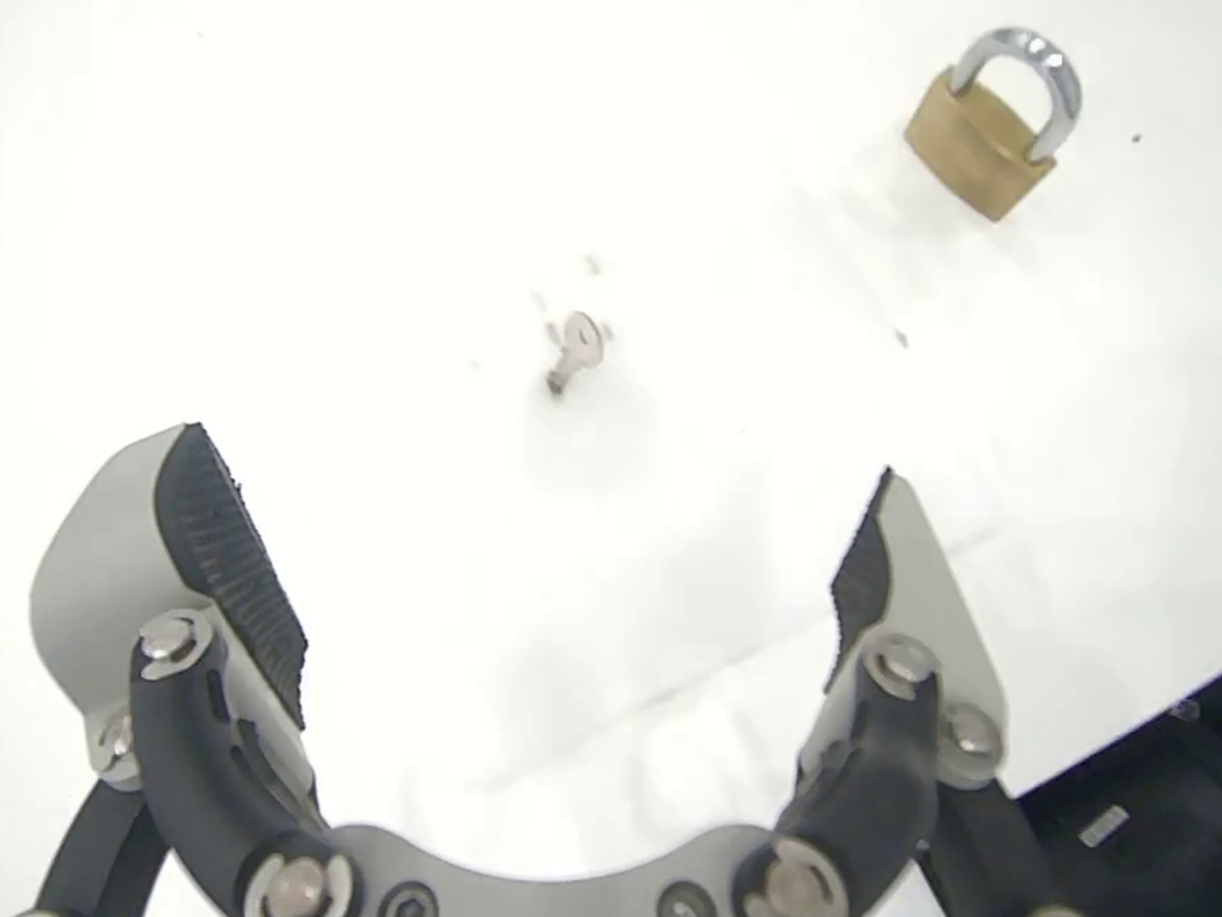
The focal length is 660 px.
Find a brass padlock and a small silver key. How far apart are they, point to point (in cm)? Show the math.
Brass padlock: pixel (966, 133), depth: about 19.5 cm
Small silver key: pixel (583, 344), depth: about 23.6 cm
Difference across the image: about 13.1 cm
Depth difference = 23.6 - 19.5 = 4.1 cm
Straight-line distance = sqrt(difference across the image^2 + depth difference^2) = sqrt(13.1^2 + 4.1^2) = 13.7 cm
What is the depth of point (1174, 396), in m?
0.205
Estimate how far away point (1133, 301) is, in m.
0.209
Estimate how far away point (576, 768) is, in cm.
22.9
